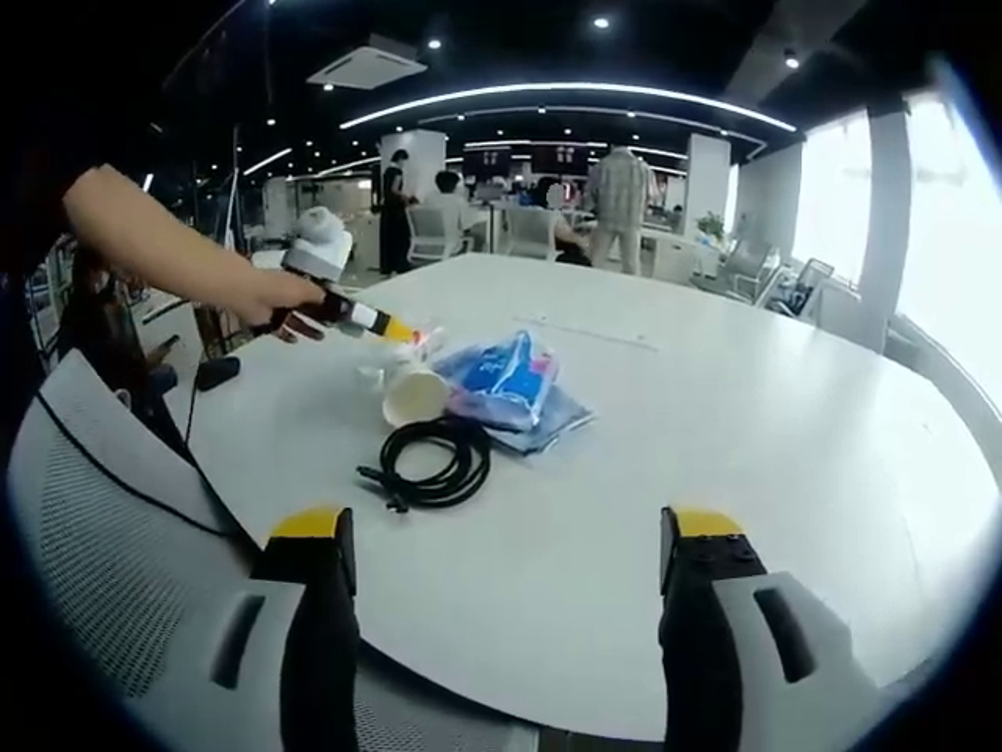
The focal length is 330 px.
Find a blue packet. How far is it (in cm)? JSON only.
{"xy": [503, 383], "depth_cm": 35.0}
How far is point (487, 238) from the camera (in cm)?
365.3
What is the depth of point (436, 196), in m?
2.910
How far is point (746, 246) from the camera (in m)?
2.297
